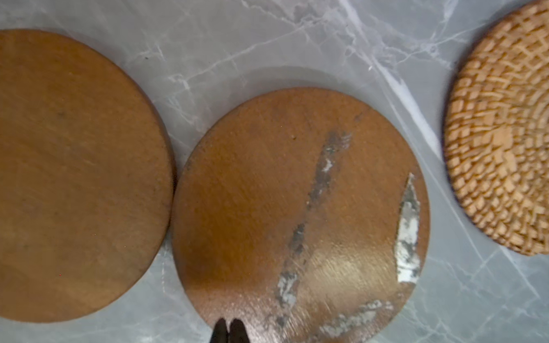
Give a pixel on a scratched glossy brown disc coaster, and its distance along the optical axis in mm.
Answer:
(297,223), 118 mm

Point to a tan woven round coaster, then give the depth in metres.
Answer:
[545,125], 0.142 metres

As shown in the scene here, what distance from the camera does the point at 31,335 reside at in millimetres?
110

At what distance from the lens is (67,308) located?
10.2 cm

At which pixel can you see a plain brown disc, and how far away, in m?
(29,176), 0.096 m

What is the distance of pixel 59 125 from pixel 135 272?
6.3cm

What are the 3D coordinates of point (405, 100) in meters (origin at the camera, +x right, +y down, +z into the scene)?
(0.056, -0.029, 0.134)

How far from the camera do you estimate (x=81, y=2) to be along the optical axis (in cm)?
10.3

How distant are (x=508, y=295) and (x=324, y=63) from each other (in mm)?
137

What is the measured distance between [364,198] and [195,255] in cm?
7.4

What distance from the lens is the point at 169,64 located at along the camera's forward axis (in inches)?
4.41

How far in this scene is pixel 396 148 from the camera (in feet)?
0.403

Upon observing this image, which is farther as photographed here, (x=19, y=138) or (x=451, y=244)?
(x=451, y=244)

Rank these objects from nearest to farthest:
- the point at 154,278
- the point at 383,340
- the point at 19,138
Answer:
1. the point at 19,138
2. the point at 154,278
3. the point at 383,340

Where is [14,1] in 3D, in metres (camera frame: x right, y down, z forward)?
(-0.106, -0.065, 0.098)

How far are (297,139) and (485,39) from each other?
91mm

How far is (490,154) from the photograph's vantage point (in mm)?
138

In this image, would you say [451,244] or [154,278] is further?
[451,244]

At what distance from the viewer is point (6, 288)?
97 mm

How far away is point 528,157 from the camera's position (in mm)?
142
